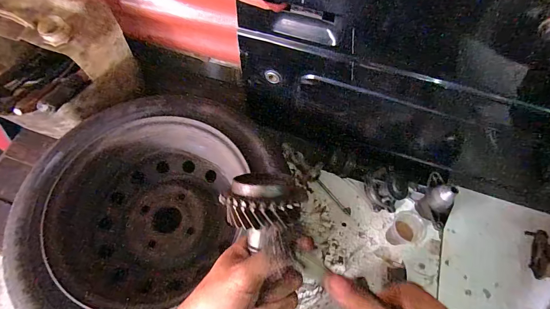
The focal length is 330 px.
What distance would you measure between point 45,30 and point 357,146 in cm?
71.1

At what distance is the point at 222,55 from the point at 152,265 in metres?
0.545

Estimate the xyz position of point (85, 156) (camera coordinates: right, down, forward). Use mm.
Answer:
(-383, 4, 668)

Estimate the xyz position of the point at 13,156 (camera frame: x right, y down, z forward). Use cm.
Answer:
(-68.3, 0.5, 86.4)

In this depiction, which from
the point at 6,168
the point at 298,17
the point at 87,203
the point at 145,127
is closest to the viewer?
the point at 298,17

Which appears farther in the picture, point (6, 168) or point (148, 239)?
point (6, 168)

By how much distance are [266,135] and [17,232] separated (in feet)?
1.710

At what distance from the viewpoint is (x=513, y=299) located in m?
0.710

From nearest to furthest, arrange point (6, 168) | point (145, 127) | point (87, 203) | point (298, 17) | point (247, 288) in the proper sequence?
point (247, 288) → point (298, 17) → point (87, 203) → point (145, 127) → point (6, 168)

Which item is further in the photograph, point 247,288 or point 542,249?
point 542,249

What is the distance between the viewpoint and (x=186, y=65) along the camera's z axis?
884mm

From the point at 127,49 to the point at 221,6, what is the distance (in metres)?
0.254

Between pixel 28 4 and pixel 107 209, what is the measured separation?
0.472 meters

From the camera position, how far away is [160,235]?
71.7cm

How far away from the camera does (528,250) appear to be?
731 mm

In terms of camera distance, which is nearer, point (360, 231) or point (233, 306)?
point (233, 306)

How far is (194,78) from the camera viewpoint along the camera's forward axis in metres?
0.908

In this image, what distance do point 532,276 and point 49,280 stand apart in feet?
3.128

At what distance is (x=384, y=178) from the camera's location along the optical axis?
809 millimetres

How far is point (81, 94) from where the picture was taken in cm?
71.1

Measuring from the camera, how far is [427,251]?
770 mm

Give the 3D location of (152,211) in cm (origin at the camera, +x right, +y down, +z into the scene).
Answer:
(-26.9, 12.5, 72.4)

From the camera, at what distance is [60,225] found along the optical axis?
61.4 centimetres
